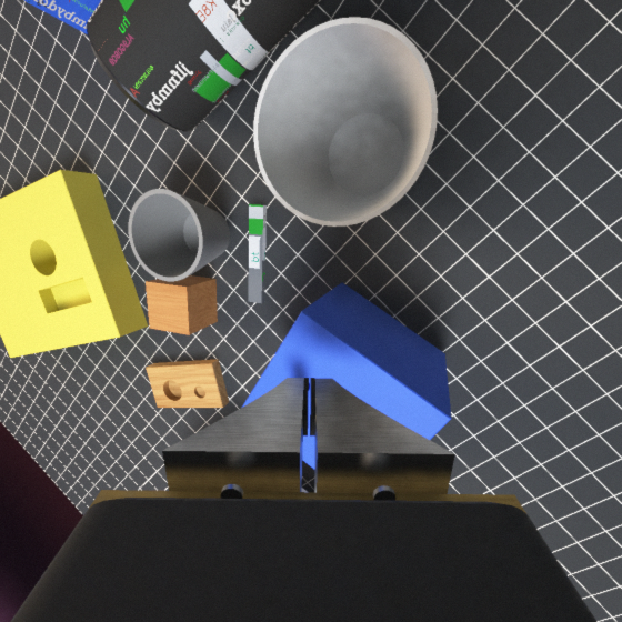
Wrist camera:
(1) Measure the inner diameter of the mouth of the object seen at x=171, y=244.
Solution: 0.048 m
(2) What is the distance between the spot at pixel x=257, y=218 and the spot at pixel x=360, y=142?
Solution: 0.078 m
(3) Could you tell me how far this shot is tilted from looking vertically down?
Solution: 24°
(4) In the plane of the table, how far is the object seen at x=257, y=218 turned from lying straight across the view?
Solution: 87°
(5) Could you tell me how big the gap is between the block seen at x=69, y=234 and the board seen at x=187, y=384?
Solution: 0.032 m
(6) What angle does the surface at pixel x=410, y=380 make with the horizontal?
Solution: 90°
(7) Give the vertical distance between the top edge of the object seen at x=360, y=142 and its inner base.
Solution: 0.062 m
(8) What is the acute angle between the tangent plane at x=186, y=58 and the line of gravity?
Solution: 40°
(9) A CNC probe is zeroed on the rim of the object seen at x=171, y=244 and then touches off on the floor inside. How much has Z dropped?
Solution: 0.037 m
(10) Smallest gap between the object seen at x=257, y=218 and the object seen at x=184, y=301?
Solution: 0.029 m
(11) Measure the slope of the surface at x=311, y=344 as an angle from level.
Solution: 0°
